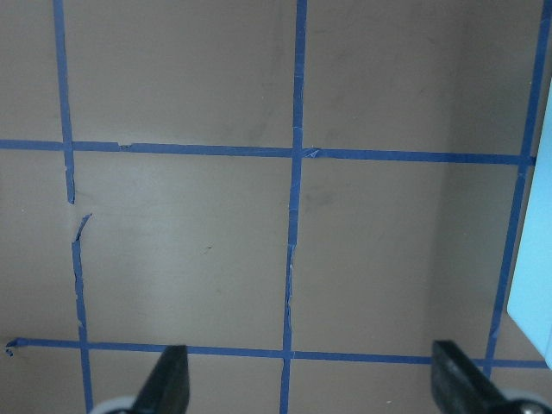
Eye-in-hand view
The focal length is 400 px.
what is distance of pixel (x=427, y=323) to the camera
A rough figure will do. 46 cm.
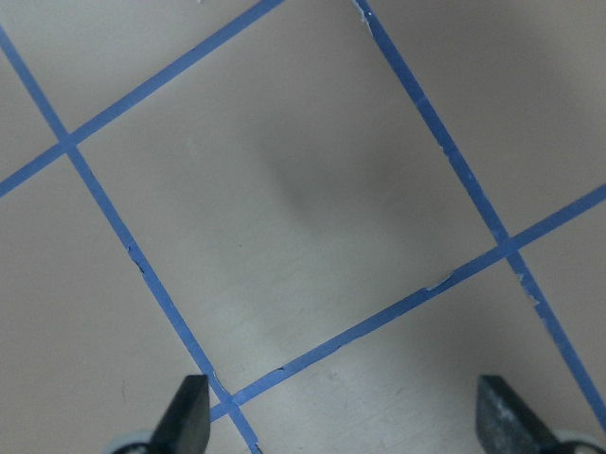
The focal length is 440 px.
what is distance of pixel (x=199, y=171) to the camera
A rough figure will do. 33 cm.
